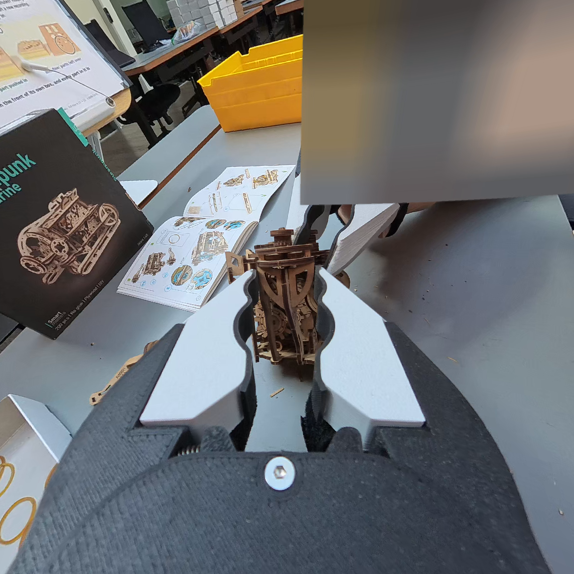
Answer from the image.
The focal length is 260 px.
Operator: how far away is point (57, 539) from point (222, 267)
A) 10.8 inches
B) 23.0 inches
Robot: A
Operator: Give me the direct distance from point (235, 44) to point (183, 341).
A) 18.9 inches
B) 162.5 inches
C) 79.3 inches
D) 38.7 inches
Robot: B
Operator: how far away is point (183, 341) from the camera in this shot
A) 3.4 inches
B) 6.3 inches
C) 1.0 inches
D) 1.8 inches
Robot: A
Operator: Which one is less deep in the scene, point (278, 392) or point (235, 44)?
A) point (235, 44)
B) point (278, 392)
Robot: B
